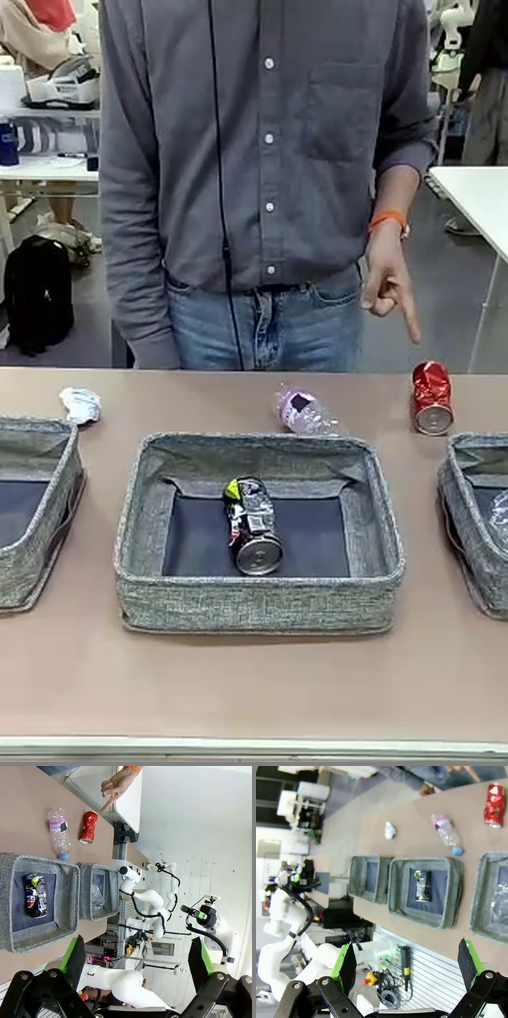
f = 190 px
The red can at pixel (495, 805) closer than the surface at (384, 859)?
Yes
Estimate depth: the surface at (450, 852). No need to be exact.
0.6 metres
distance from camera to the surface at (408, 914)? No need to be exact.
0.8 metres
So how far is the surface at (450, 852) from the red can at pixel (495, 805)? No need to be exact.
0.2 metres
